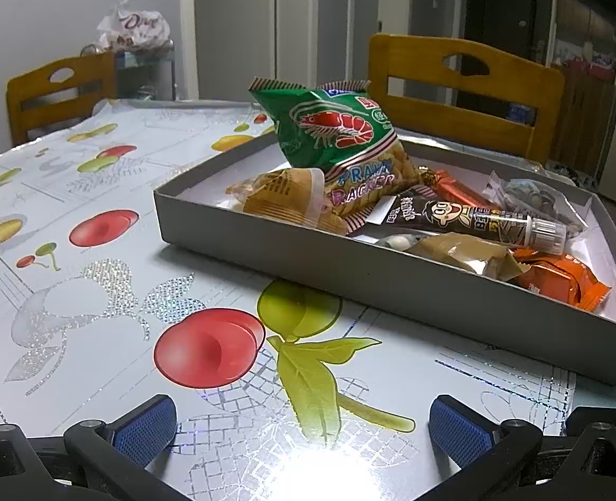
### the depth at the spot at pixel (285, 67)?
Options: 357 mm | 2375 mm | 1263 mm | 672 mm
2375 mm

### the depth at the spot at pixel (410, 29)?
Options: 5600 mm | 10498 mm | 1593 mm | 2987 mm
2987 mm

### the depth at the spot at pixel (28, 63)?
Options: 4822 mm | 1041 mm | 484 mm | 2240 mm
1041 mm

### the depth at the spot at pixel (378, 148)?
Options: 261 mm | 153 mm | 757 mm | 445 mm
261 mm

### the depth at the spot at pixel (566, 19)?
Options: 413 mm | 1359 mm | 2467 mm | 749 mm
2467 mm

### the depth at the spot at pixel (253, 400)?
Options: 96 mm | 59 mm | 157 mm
157 mm

